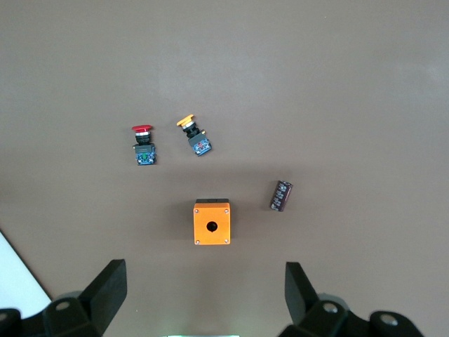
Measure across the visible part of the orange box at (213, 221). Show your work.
Real size ~ 7.2 cm
Opposite edges: (193, 221), (230, 221)
Size in the image = 230 - 193 = 37 px
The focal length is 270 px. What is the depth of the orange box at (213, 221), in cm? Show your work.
Distance = focal length * real size / size in the image = 270 * 7.2 / 37 = 52.5 cm
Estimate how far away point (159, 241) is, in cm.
60.8
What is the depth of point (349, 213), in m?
0.606
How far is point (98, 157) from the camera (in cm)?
56.8
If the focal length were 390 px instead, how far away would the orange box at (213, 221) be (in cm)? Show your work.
Distance = focal length * real size / size in the image = 390 * 7.2 / 37 = 75.9 cm
